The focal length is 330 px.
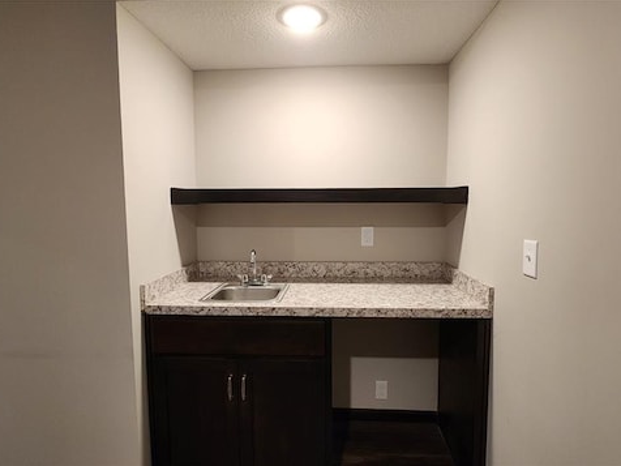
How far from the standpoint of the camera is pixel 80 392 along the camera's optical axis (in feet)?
4.73

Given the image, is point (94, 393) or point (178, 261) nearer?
point (94, 393)

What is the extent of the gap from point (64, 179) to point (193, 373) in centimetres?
98

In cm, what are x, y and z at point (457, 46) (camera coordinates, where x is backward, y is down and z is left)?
(-166, -94, -74)

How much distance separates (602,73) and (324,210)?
143 cm

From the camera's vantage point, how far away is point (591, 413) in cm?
82

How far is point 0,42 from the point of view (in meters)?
1.34

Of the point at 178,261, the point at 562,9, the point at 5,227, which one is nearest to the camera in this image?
the point at 562,9

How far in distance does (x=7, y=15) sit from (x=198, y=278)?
1.45 m

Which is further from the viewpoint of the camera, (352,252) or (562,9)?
(352,252)

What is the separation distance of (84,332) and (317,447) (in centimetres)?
113

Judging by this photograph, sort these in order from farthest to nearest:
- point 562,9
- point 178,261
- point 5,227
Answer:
point 178,261 → point 5,227 → point 562,9

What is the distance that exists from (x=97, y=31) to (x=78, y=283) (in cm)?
100

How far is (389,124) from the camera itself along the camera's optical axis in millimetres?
1949

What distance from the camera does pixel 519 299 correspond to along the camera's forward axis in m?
1.17

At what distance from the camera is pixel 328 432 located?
1.52m

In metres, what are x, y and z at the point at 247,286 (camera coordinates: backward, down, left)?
(-1.89, 0.30, 0.35)

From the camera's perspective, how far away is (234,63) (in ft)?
6.15

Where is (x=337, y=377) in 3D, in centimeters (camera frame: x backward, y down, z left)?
(-211, 91, -17)

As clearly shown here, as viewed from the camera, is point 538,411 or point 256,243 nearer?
point 538,411

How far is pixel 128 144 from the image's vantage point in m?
1.36

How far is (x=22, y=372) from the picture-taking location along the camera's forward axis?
1.46m

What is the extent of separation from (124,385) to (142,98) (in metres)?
1.23
